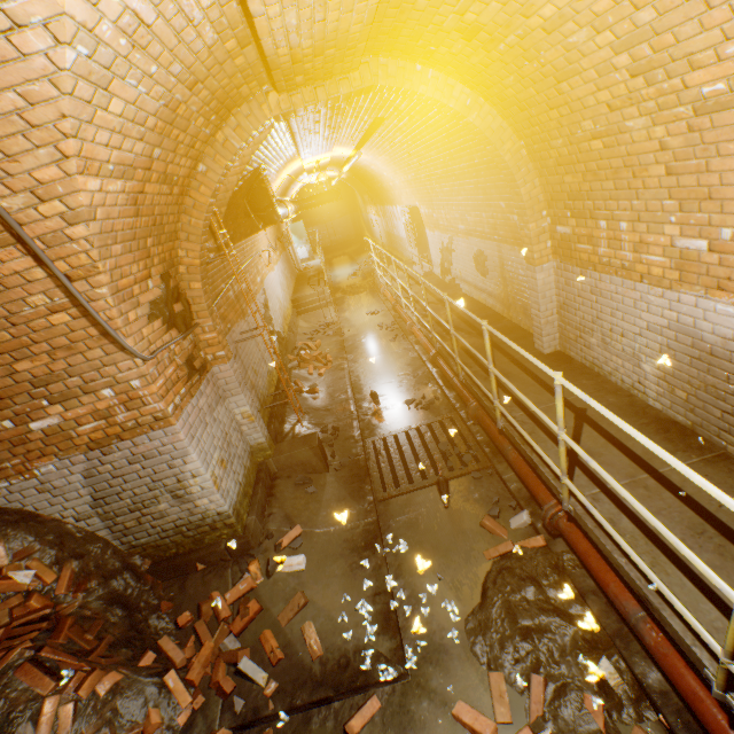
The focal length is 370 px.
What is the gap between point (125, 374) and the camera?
3.19 meters

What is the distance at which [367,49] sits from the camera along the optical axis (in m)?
3.40

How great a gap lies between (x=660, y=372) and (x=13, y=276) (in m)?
5.34

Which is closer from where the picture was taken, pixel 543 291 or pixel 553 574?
pixel 553 574

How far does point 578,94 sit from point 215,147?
10.9 ft

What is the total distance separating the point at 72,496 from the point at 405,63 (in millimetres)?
5453

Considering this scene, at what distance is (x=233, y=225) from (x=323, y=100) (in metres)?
3.59

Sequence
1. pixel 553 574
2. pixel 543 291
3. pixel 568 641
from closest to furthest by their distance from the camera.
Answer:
pixel 568 641, pixel 553 574, pixel 543 291

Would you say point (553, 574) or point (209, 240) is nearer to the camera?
point (553, 574)

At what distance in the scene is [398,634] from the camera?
3.36 metres

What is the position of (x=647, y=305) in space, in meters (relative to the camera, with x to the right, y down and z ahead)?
(2.60, -0.57, 3.41)

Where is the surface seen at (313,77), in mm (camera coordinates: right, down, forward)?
(-490, -2658, 3369)

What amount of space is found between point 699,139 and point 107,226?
3.97 meters

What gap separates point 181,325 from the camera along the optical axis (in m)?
4.03

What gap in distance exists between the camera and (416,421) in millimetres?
6340

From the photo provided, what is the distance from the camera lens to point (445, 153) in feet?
19.7

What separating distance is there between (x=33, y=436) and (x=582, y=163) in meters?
5.66

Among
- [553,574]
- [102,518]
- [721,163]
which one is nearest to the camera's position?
[721,163]

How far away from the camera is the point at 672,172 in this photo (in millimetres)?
2664

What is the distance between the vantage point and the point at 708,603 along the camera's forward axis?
2.23 m

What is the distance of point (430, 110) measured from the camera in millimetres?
4852

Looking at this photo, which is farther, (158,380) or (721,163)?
(158,380)

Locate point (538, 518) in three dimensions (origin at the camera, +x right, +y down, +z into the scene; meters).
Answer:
(1.86, 1.65, 3.97)
